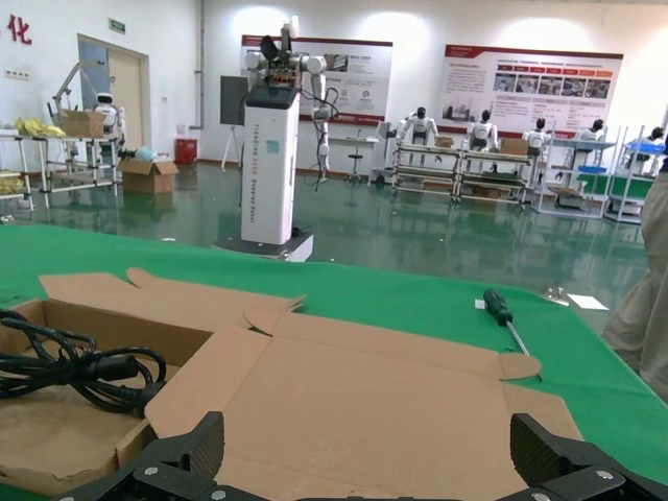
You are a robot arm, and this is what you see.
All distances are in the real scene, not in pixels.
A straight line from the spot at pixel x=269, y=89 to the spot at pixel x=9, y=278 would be 2.19 m long.
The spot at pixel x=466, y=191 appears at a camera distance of 6.23 m.
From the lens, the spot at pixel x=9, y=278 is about 0.64 m away.
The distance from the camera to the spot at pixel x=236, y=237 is 2.73 m.
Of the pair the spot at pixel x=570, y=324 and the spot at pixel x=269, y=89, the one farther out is the spot at pixel x=269, y=89.
